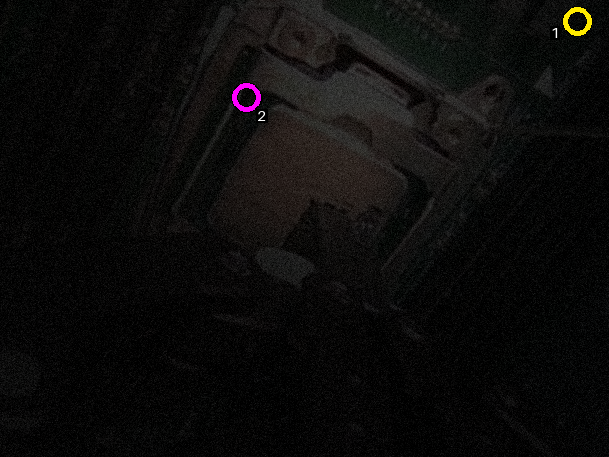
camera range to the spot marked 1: 17.1 cm
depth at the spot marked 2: 17.4 cm
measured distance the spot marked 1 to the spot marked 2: 8.3 cm
